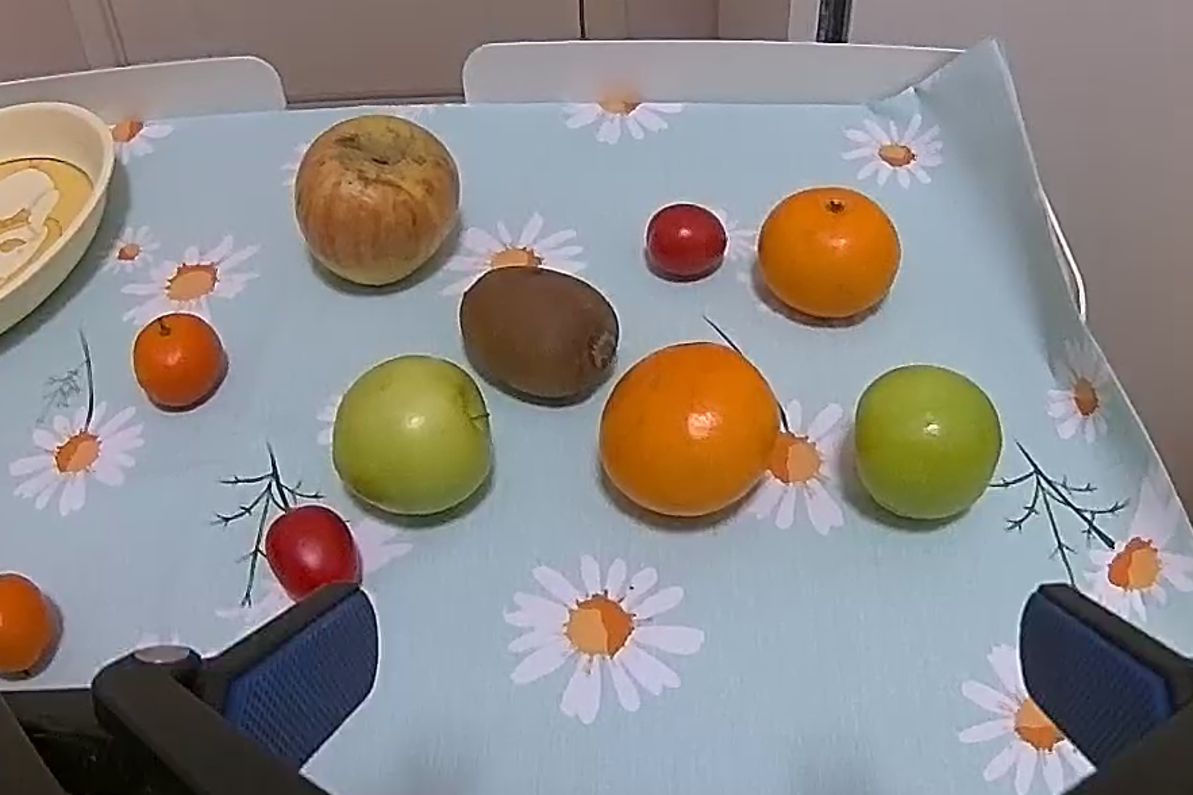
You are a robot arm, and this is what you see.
Input: How wide should I open the fingers to get around the kiwi? Report lengths in centimeters. Tell me briefly.
Output: The kiwi: about 6.1 cm.
Input: How wide should I open the fingers to get around the green apple @ (928, 429)? Report lengths in centimeters. Tell me briefly.
Output: The green apple @ (928, 429): about 4.9 cm.
Input: Range to the kiwi? Report lengths in centimeters. Tell me briefly.
Output: 36.6 cm.
